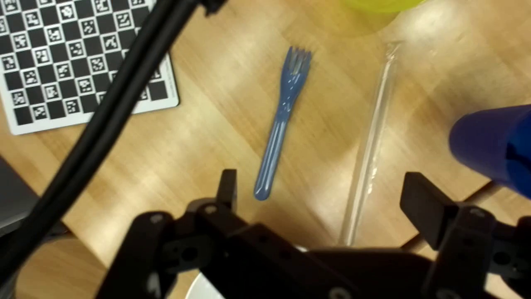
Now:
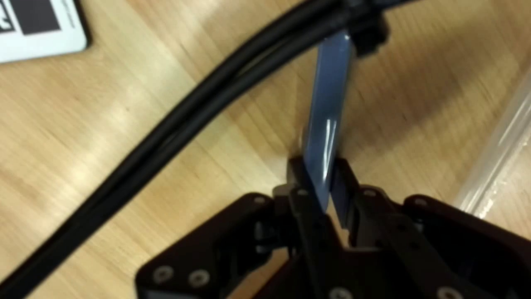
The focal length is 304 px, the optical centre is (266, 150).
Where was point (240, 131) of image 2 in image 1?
[247, 142]
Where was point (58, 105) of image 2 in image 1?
[159, 133]
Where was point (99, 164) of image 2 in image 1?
[175, 163]
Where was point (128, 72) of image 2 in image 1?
[195, 116]
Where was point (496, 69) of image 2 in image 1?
[363, 107]
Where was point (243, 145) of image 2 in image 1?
[249, 149]
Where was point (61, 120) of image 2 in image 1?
[159, 140]
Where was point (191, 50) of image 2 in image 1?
[224, 105]
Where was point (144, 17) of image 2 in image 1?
[204, 91]
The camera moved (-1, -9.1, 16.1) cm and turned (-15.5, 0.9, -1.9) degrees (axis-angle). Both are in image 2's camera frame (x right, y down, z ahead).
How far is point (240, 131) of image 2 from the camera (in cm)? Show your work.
In image 1: (247, 142)
Lens distortion: small
With the camera's turn undone = (247, 142) rotated by (15.5, -0.9, 1.9) degrees = (243, 56)
Parallax in y = 56 - 131 = -75 px
Pixels from centre = 56 - 150 = -94 px
Depth = (focal length * move down - pixels from centre * move ahead) / parallax = (304 * (-9.1) - (-94) * 16.1) / (-75) = (-2766.4 - (-1513.4)) / (-75) = -1253 / (-75) = 16.7 cm
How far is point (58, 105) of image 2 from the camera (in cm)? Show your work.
In image 1: (159, 133)
Lens distortion: small
With the camera's turn undone = (159, 133) rotated by (15.5, -0.9, 1.9) degrees = (149, 43)
Parallax in x = 149 - 58 = 91 px
Pixels from centre = 149 - 266 = -117 px
Depth = (focal length * move right - pixels from centre * move ahead) / parallax = (304 * (-1) - (-117) * 16.1) / 91 = (-304 - (-1883.7)) / 91 = 1579.7 / 91 = 17.4 cm
